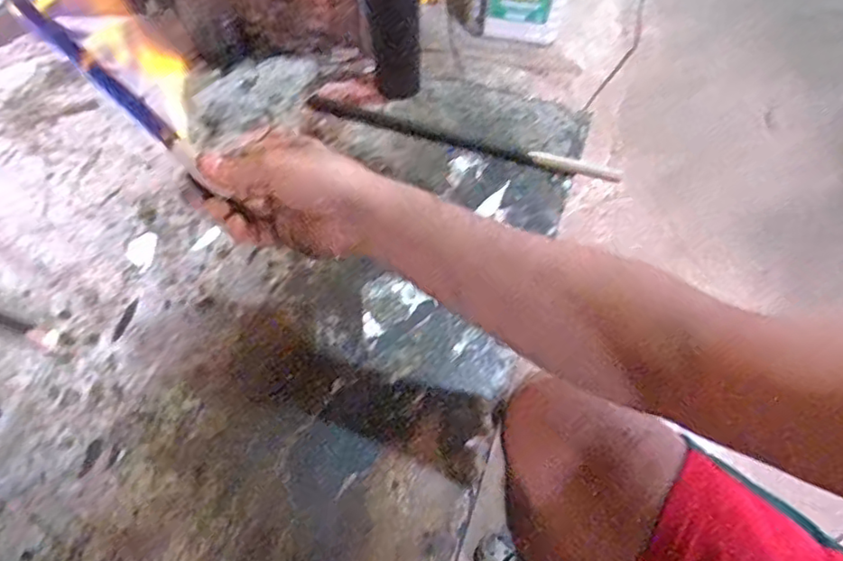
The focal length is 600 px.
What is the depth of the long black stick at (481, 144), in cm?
66.9
